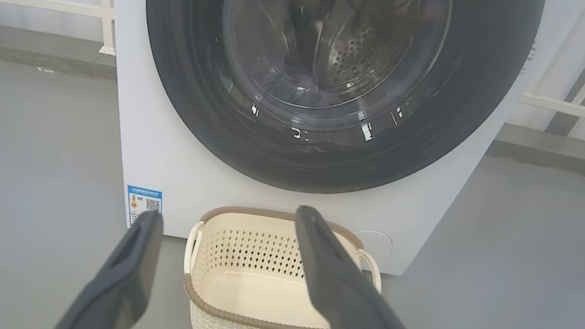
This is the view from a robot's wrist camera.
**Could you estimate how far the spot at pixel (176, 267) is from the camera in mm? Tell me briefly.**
601 mm or so.

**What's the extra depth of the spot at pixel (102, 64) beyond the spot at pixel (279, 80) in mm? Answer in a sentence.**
The spot at pixel (102, 64) is 588 mm farther back.

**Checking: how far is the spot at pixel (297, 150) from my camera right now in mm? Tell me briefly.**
503 mm or so.

